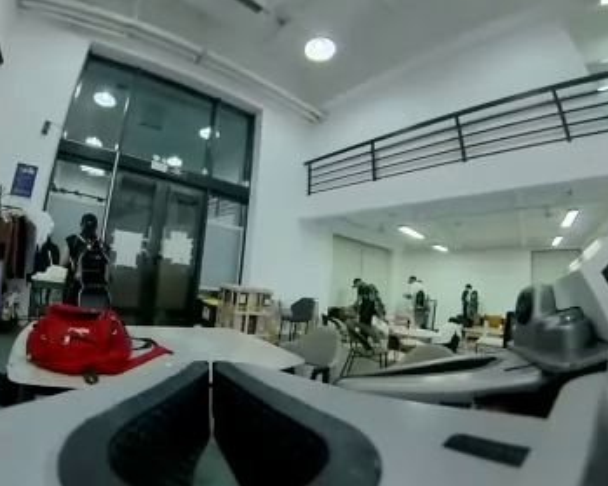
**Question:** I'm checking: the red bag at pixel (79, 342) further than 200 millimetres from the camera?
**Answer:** yep

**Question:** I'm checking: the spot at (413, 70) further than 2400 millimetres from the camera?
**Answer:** yep

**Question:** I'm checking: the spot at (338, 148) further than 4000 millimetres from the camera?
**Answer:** yep

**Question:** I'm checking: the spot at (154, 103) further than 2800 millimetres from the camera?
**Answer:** yep

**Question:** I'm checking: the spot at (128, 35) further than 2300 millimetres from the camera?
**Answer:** yep

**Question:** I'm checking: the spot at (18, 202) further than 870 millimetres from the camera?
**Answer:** yep

